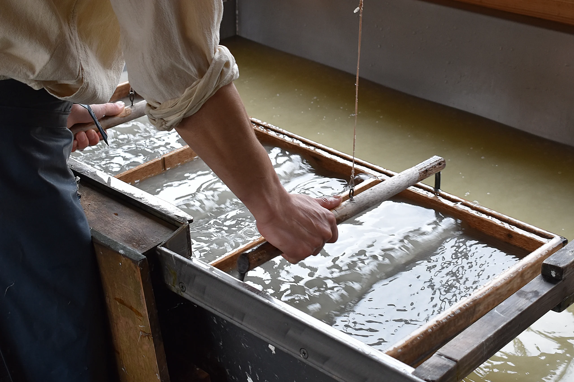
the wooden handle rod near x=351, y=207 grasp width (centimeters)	3.0
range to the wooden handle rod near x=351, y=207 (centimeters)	165.6
